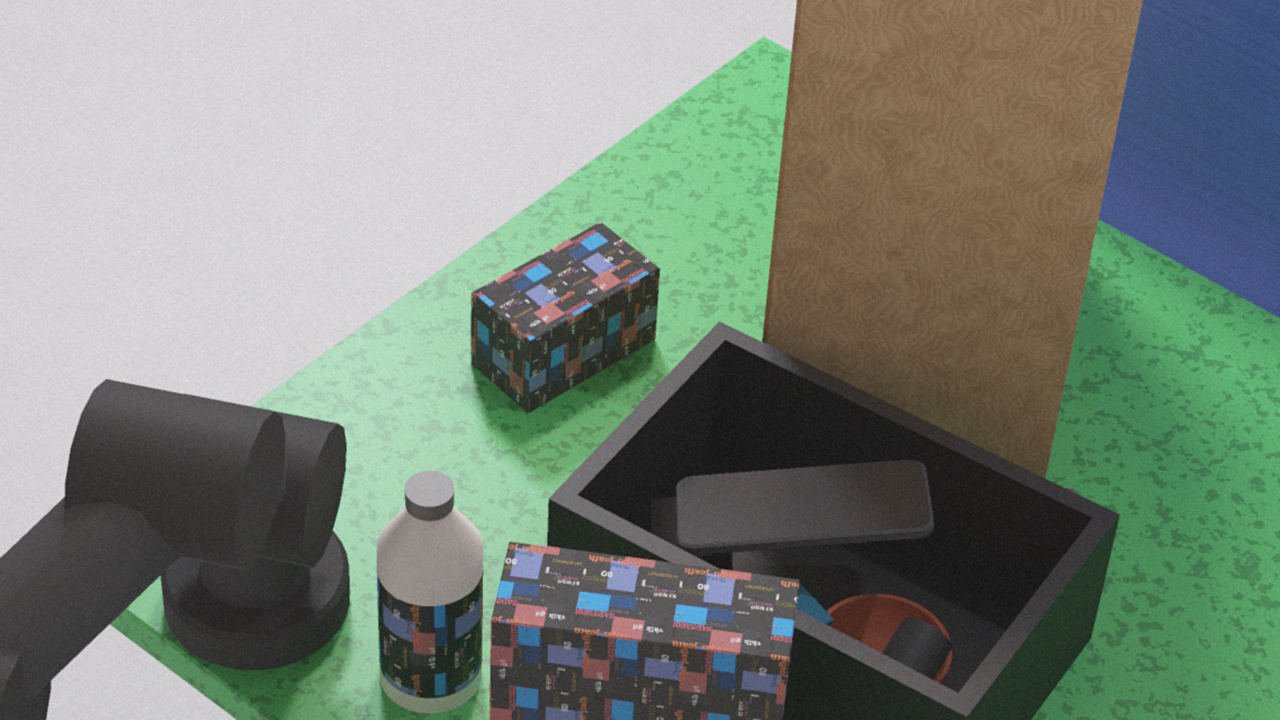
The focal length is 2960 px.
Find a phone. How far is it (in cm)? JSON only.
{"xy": [803, 507], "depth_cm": 187.0}
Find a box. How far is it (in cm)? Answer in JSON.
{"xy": [564, 316], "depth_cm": 204.3}
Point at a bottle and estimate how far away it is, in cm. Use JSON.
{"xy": [430, 599], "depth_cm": 180.1}
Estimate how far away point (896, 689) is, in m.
1.764
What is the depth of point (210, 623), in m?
1.877
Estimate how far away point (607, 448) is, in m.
1.885
